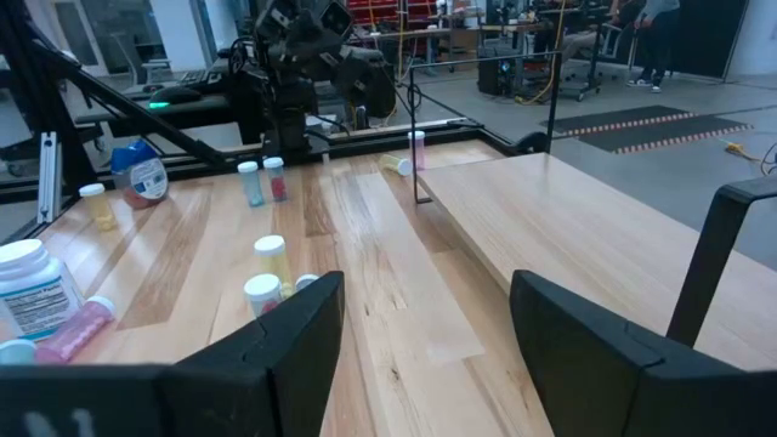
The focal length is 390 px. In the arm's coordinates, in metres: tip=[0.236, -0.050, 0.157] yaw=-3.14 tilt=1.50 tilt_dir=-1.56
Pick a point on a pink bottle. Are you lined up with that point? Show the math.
Pink bottle: at (61, 346)
Where the gripper would land, going straight down: below the image
Error right in the image ~ -0.305 m
Error up in the image ~ 0.159 m
Image right, in the arm's axes = (cos(yaw), sin(yaw)) = (cos(-3.14), sin(-3.14)) = (-1.000, -0.002)
Image up, in the arm's axes = (-sin(yaw), cos(yaw)) = (0.002, -1.000)
Move = error right * image right + error up * image up = -0.305 * (-1.000, -0.002) + 0.159 * (0.002, -1.000) = (0.305, -0.158) m
Goal = tip + move = (0.236, -0.050) + (0.305, -0.158) = (0.541, -0.208) m
Length of the move = sqrt(0.305**2 + (-0.158)**2) = 0.343 m
Lined up (within 0.02 m)? 0.343 >= 0.02, so no
